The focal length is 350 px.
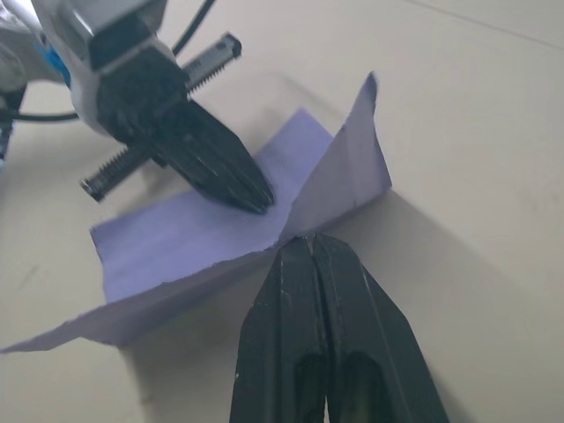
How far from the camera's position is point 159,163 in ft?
0.638

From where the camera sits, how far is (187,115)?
0.189 m

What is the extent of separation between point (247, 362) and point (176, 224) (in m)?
0.145

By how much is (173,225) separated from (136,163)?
0.039 m

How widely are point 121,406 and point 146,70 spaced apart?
0.159 meters

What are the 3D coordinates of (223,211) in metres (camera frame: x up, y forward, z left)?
(-0.001, 0.189, 0.032)

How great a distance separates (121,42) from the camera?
152mm

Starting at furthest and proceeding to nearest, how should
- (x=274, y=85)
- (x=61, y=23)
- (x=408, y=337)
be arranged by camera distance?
(x=274, y=85) → (x=61, y=23) → (x=408, y=337)

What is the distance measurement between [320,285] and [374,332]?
0.015 m

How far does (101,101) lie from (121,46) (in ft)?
0.126

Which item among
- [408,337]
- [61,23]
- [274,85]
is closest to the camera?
[408,337]

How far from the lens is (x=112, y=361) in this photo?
15.7 cm

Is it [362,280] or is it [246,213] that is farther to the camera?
[246,213]

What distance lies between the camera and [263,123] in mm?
233

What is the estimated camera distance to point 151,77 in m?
0.179

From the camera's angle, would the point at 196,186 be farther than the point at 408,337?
Yes

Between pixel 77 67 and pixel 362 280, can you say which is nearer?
pixel 362 280

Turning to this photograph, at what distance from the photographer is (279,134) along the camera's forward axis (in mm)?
217

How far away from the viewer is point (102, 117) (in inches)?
7.33

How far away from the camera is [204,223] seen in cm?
18.8

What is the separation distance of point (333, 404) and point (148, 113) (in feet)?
0.545

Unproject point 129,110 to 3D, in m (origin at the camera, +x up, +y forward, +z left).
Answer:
(0.051, 0.177, 0.079)

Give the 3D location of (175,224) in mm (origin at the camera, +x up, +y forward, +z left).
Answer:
(-8, 193, 60)
